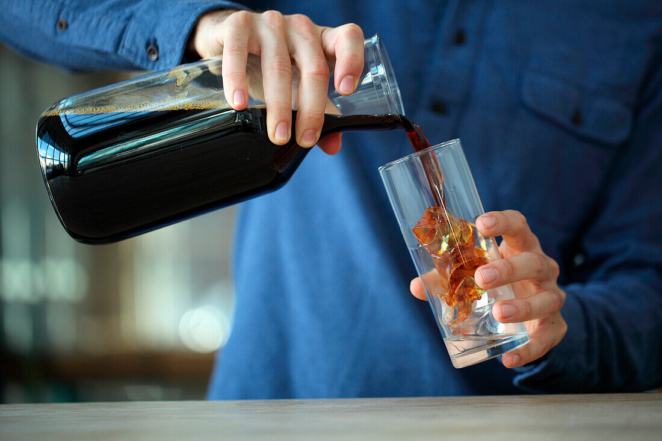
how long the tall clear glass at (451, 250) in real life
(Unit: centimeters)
13.9
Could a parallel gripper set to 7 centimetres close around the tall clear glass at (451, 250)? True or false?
true
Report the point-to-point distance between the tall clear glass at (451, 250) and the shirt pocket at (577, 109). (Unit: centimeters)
34.7
